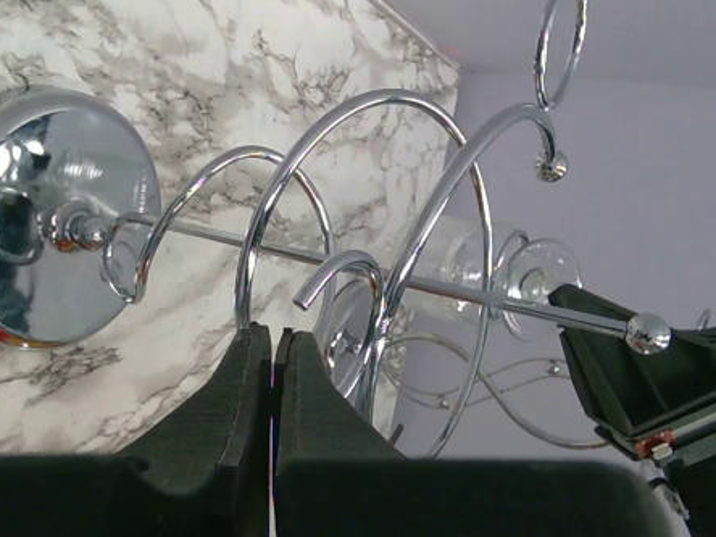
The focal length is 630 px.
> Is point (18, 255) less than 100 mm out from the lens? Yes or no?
no
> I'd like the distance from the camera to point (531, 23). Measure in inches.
I'd say 26.5 in.
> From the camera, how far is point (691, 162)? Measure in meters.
Its depth is about 0.804 m.
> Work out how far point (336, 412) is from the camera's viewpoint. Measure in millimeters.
It's about 93 mm away.
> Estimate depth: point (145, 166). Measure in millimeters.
Estimated at 379 mm.
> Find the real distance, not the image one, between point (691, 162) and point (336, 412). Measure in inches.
Roughly 32.9 in.
